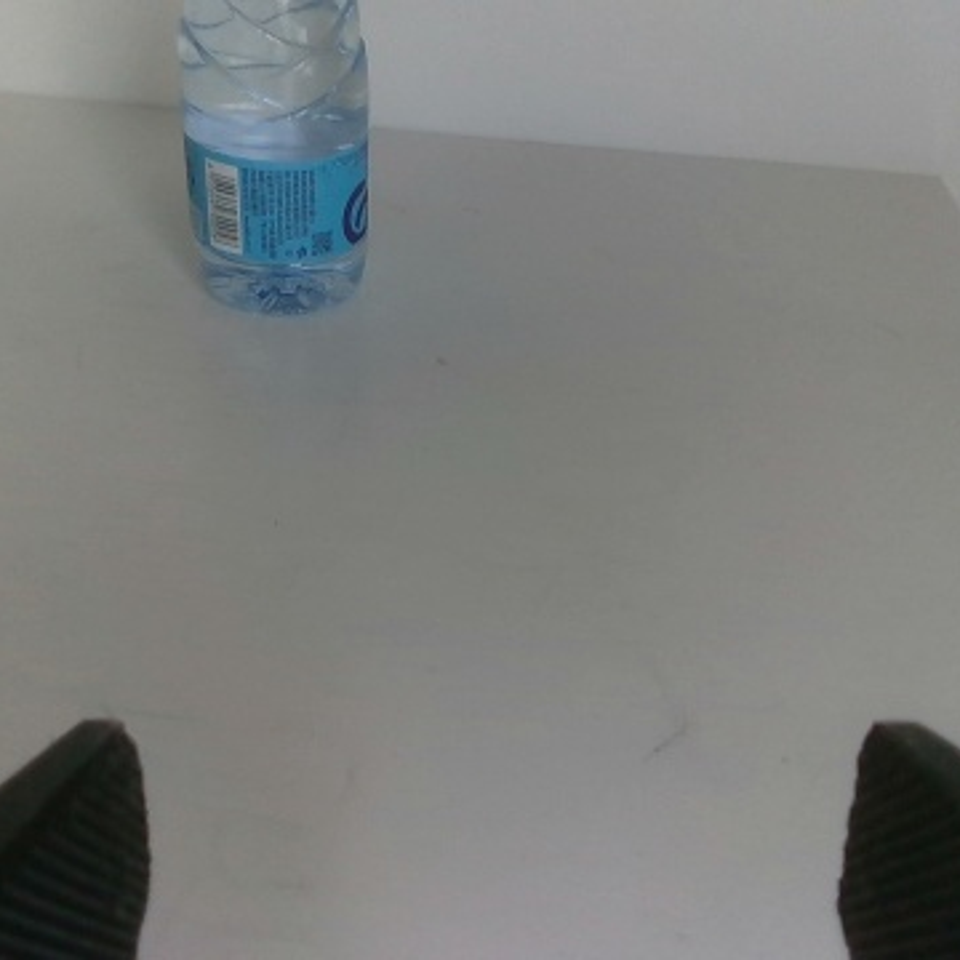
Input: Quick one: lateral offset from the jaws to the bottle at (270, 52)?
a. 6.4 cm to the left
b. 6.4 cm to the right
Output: a
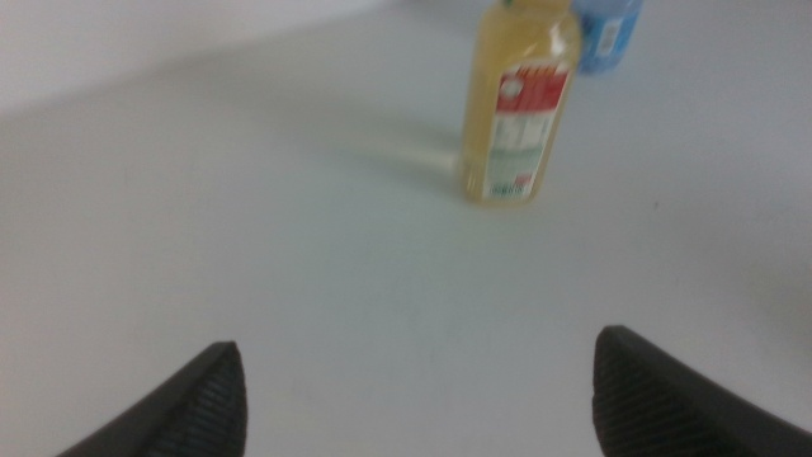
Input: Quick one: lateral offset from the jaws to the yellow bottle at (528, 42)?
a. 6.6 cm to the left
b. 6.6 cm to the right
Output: b
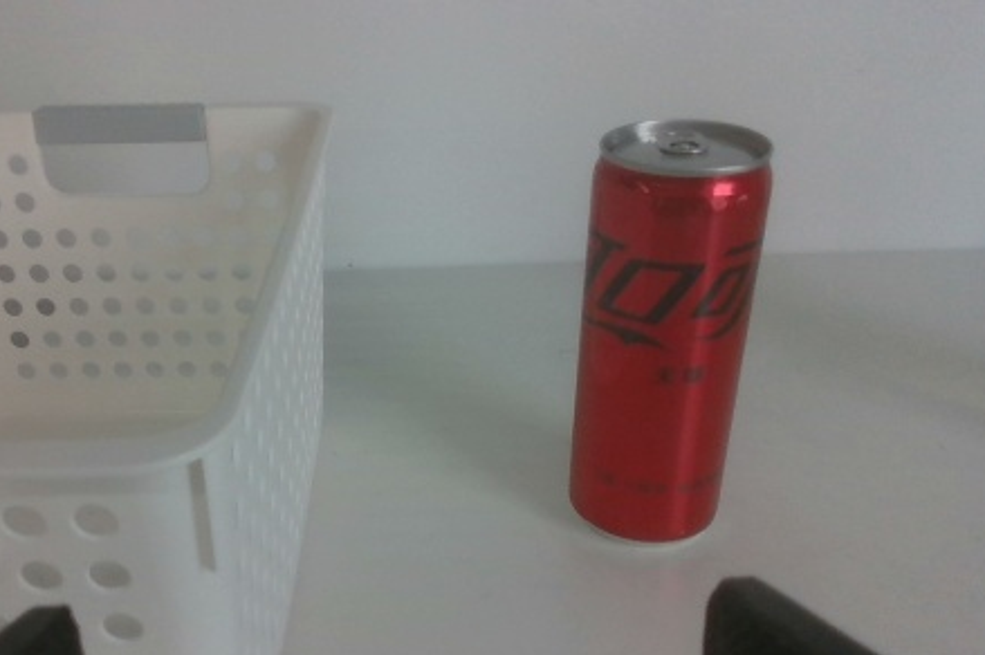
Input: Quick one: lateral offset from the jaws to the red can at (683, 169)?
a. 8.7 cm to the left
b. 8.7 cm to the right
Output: b
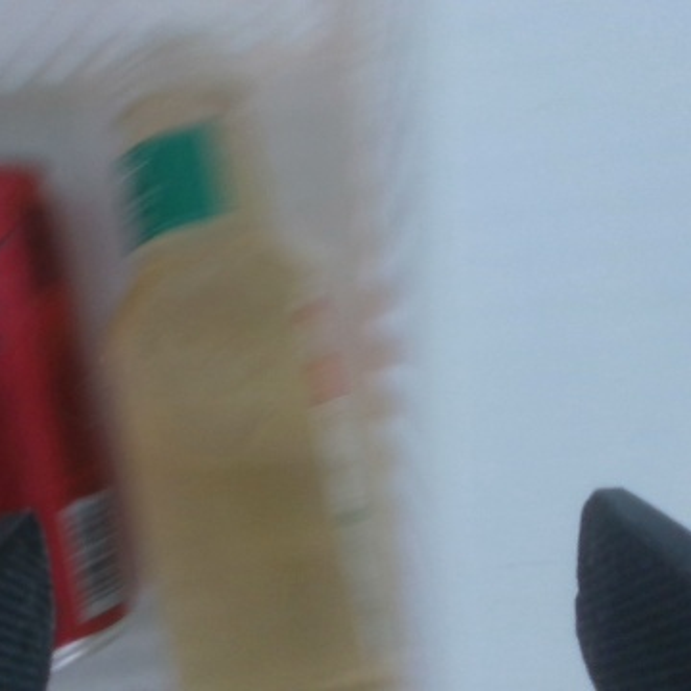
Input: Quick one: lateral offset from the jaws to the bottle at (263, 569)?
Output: 1.2 cm to the left
